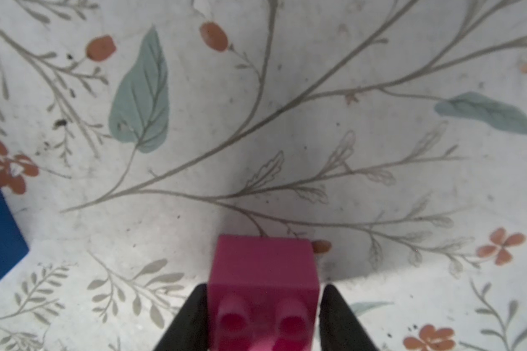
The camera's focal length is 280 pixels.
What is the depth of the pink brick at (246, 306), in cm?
8.0
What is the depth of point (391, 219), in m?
0.095
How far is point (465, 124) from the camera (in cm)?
8.4
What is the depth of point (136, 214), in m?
0.094
